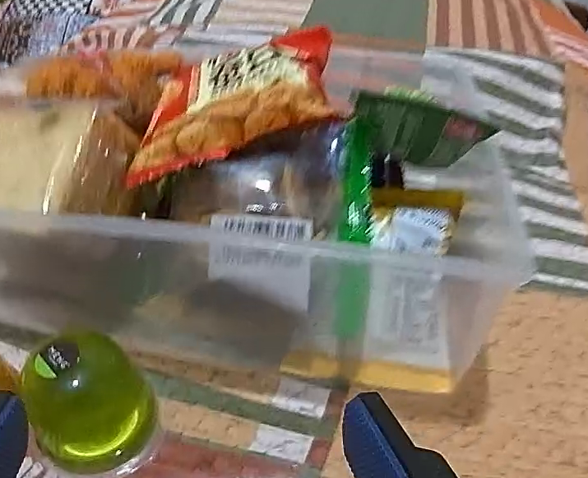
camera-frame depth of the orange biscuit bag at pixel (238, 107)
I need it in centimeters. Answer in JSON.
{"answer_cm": 18.7}
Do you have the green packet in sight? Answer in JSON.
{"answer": true}
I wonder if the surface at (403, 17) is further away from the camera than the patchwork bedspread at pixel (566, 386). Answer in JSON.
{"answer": true}
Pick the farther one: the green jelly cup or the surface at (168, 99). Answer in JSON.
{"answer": "surface at (168, 99)"}
